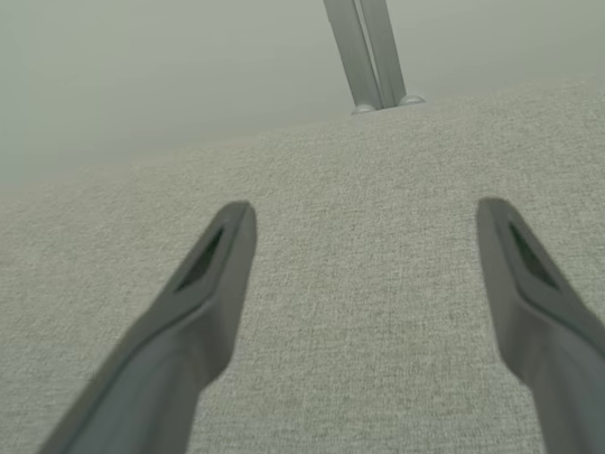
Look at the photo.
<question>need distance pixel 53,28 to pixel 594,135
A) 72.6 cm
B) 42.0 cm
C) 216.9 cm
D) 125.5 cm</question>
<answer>A)</answer>
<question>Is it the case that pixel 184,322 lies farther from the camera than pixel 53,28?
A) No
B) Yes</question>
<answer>A)</answer>
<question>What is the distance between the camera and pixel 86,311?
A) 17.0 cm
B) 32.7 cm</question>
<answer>B)</answer>
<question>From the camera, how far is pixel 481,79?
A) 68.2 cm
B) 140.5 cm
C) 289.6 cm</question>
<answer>A)</answer>
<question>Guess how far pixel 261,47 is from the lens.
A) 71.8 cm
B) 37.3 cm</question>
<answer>A)</answer>
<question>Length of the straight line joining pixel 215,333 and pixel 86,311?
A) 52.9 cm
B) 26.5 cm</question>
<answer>B)</answer>
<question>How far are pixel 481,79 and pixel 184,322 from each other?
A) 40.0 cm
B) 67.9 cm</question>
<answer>B)</answer>
